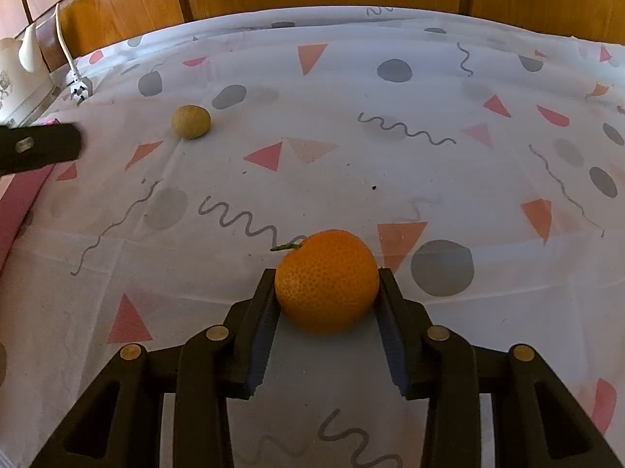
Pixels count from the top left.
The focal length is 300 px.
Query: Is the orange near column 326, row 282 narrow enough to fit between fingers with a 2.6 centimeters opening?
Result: no
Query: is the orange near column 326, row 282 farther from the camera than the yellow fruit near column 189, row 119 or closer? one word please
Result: closer
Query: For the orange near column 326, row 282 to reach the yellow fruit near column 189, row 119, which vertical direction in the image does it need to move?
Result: up
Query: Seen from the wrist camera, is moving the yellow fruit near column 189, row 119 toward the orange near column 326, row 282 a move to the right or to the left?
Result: right
